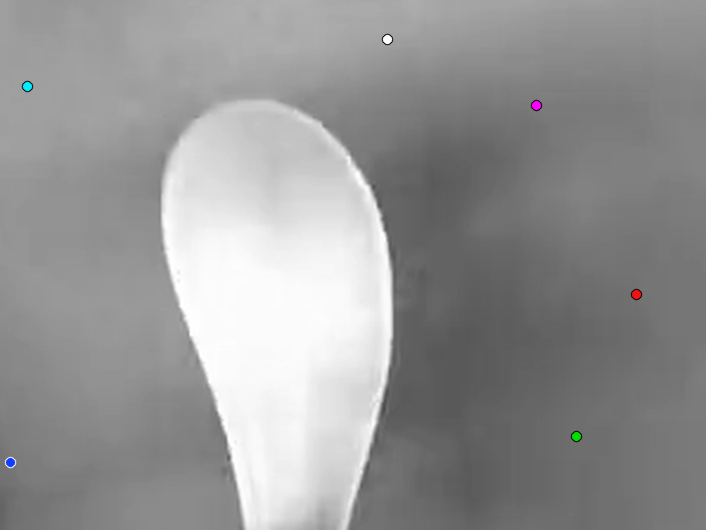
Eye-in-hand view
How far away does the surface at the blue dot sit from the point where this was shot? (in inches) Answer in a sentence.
It's about 12.0 in away.
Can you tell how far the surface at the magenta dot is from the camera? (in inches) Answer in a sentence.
I'd estimate 10.6 in.
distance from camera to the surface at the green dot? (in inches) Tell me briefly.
Estimated at 11.6 in.
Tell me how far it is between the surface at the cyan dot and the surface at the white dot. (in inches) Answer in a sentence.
The distance is about 4.2 in.
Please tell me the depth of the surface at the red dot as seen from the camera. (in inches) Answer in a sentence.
It's about 11.2 in away.
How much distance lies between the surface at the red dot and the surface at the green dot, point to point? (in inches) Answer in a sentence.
I'd say 2.0 in.
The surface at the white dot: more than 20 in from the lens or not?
No
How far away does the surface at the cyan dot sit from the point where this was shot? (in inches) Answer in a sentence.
The surface at the cyan dot sits about 10.8 in away.
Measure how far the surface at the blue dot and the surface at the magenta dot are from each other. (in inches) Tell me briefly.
Best guess: 8.1 in.
